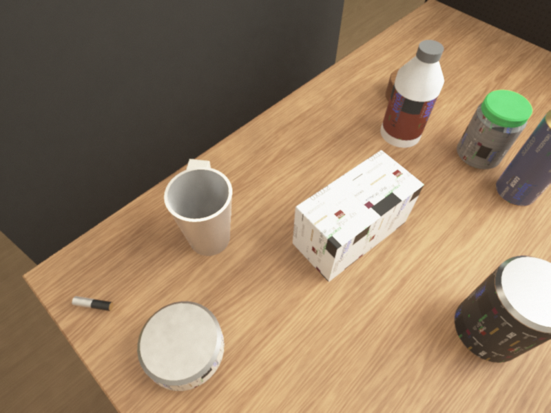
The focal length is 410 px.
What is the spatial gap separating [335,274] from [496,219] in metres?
0.235

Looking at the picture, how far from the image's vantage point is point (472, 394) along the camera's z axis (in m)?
0.417

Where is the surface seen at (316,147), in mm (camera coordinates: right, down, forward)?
(61, -88, 608)

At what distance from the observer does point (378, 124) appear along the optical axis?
2.087 ft

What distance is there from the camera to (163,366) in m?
0.398

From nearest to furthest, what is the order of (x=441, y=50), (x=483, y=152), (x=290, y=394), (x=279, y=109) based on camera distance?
(x=290, y=394)
(x=441, y=50)
(x=483, y=152)
(x=279, y=109)

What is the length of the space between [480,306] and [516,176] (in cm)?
21.0

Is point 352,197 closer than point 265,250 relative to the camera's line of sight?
Yes

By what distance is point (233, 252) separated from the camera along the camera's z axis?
1.666ft

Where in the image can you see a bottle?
(413, 96)

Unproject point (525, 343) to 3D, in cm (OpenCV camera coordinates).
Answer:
(22.9, 12.6, 37.5)

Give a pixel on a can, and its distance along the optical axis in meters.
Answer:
[180,345], 0.409 meters

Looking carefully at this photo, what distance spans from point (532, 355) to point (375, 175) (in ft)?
0.838

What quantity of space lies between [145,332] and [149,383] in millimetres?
55

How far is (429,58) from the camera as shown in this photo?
1.642 ft

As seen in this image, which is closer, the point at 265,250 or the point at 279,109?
the point at 265,250

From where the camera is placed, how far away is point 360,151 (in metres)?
0.604

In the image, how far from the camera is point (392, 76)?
646mm

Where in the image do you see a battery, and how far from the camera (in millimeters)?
(92, 303), 459 millimeters

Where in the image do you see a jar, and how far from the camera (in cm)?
(494, 129), 52.2 cm

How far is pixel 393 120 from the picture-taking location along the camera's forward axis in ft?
1.900
